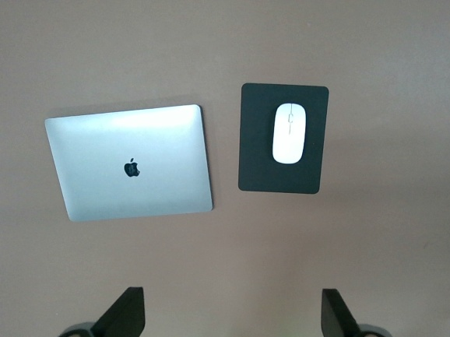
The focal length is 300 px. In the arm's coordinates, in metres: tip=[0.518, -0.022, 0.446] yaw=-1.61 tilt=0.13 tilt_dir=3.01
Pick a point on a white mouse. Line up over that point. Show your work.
White mouse: pixel (290, 128)
Spot straight below the gripper: (249, 171)
Gap right in the picture ≈ 0.079 m
Gap up in the picture ≈ 0.083 m
Picture right, in the arm's axes = (cos(yaw), sin(yaw)) = (cos(-1.61), sin(-1.61)) = (-0.039, -0.999)
Picture up, in the arm's axes = (-sin(yaw), cos(yaw)) = (0.999, -0.039)
Move = gap right × picture right + gap up × picture up = 0.079 × (-0.039, -0.999) + 0.083 × (0.999, -0.039) = (0.080, -0.082) m
New position = tip + move = (0.518, -0.022) + (0.080, -0.082) = (0.598, -0.104) m
Distance to move = √(0.080² + (-0.082)²) = 0.115 m
Lined up before moving (within 0.02 m)? 0.115 ≥ 0.02, so no
